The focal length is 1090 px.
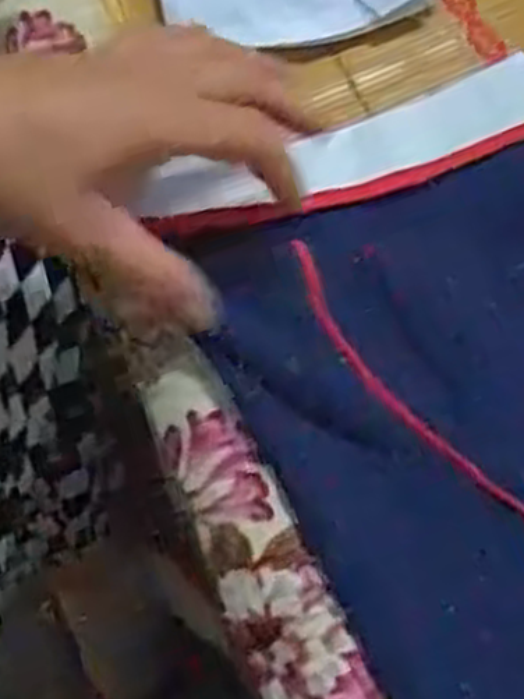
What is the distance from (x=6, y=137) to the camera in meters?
0.356

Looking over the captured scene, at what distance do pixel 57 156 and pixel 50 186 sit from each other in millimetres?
11

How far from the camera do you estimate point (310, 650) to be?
0.420 meters

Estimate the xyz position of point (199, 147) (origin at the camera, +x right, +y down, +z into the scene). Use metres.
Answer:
(-0.022, -0.071, 0.381)

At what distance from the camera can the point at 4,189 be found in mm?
363

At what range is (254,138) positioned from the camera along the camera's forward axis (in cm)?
39.6

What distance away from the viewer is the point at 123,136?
36.6 centimetres

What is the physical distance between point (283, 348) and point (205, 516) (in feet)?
0.238

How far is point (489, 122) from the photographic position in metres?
0.487

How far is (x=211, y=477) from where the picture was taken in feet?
1.472

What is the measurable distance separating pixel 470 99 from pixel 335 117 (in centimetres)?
6.4

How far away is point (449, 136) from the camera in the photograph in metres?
0.486

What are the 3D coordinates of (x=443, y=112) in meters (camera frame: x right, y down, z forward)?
(0.084, -0.109, 0.493)

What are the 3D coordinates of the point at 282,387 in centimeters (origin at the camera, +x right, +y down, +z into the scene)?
(0.8, 1.4, 45.0)

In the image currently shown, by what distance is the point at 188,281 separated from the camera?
0.395 metres
